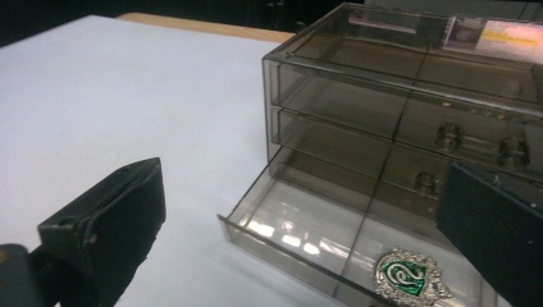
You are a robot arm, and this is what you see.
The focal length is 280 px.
<question>How much further from the camera does the spot at x=32, y=177 appear to be than the silver-and-green crest badge at x=410, y=275? Use centimeters. Just the number.</question>
<answer>8.2</answer>
<question>Where along the depth axis is the spot at x=117, y=27, counting from the camera? Use centimeters. Just the number.</question>
<answer>53.4</answer>
<question>Seen from the camera, which is farther off, the spot at x=268, y=122 or the spot at x=106, y=59?</question>
<answer>spot at x=106, y=59</answer>
<question>For this image, determine the depth of the spot at x=306, y=187. Use centimeters. Just the number.</question>
<answer>22.2</answer>
<question>The silver-and-green crest badge at x=410, y=275 and the spot at x=32, y=177: distance? Use centimeters. Just the number.</question>
<answer>31.0</answer>
<question>So how far away from us is the spot at x=275, y=88 in this picture? Use centimeters. Just the number.</question>
<answer>17.5</answer>
<question>Looking at this photo, what's the depth of the spot at x=361, y=179? Use centimeters. Just the number.</question>
<answer>19.4</answer>
<question>How much is the distance from the spot at x=106, y=59 to the spot at x=268, y=122? Use centimeters. Just the number.</question>
<answer>36.2</answer>
